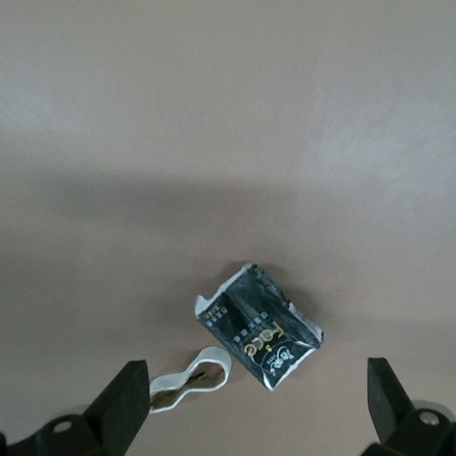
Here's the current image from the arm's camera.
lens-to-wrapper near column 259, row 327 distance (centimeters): 23.2
